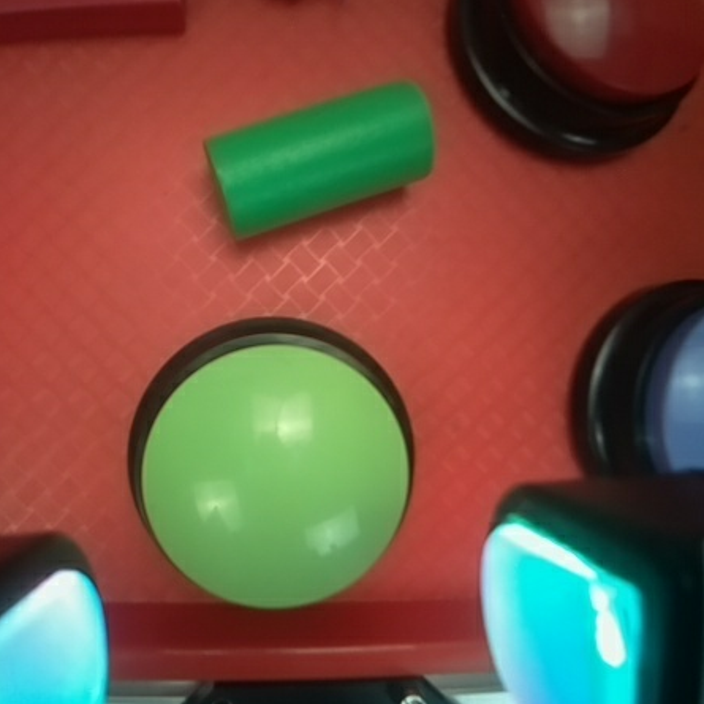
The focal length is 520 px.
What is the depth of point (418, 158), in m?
0.148
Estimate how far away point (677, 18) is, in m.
0.142
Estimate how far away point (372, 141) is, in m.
0.143
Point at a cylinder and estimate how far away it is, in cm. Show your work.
Position in the image: (304, 163)
Edges: (220, 190), (431, 122)
Span in pixels = sqrt((431 - 220)^2 + (190 - 122)^2) = 222 px
Real span ≈ 6.2 cm
Distance from the camera = focal length * real span / span in pixels = 520 * 6.2 / 222 = 14.5 cm
